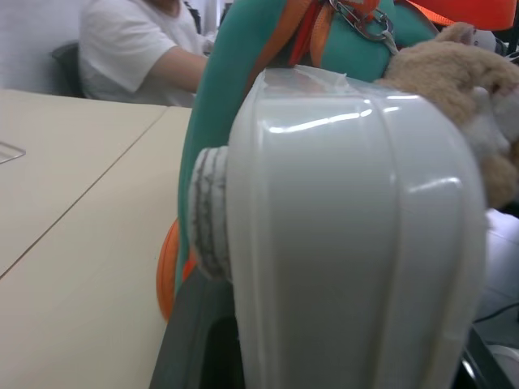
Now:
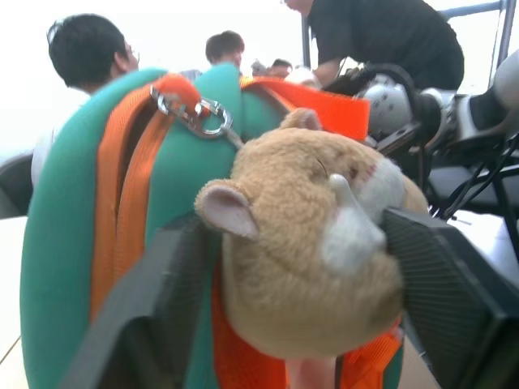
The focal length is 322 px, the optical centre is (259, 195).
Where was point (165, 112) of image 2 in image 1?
[336, 8]
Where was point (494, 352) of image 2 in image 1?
on the gripper
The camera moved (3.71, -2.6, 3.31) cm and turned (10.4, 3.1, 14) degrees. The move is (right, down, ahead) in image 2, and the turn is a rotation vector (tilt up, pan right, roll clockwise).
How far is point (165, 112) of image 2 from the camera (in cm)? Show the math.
In image 1: (336, 8)
Lens distortion: small
Corrected for the turn = (336, 8) rotated by (-10.4, -3.1, -14) degrees = (276, 71)
Disparity in x = 276 - 165 = 111 px
Pixels from centre = 276 - 259 = 17 px
Depth = (focal length · move right - pixels from centre · move ahead) / disparity = (322 · 3.71 - 17 · 3.31) / 111 = (1194.62 - 56.27) / 111 = 1138.35 / 111 = 10.3 cm
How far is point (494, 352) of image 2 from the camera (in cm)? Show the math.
In image 1: it moves with the camera, so can't triangulate
Depth ≈ 6.1 cm
